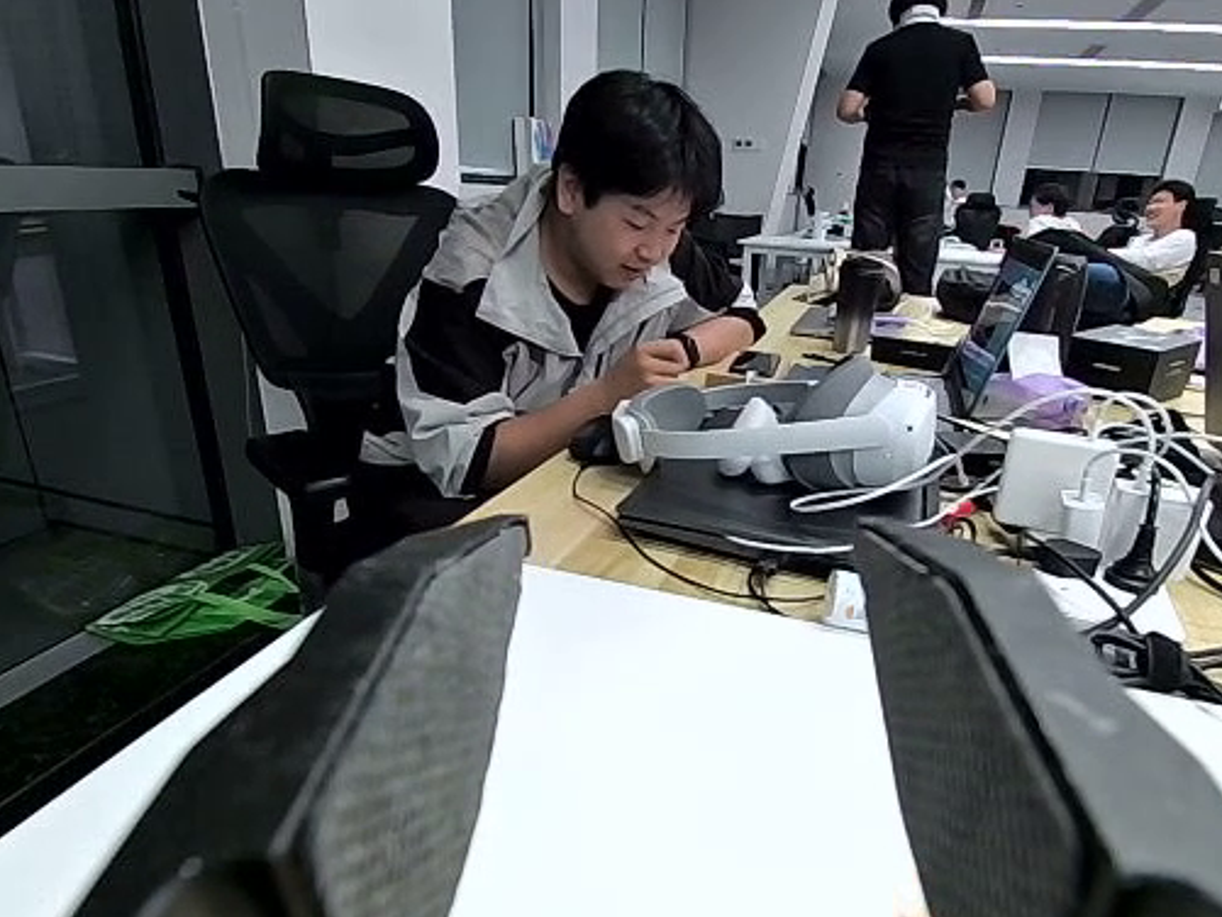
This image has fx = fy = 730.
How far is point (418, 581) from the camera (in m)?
0.073
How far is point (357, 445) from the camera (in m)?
1.100
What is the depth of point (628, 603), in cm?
49.5
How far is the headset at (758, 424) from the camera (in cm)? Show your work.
Physical size: about 28.1 cm
Opposite edges: (613, 424), (935, 424)
Size in pixels = 935 - 613 = 322 px
Depth = focal length * physical size / size in pixels = 730 * 28.1 / 322 = 63.7 cm
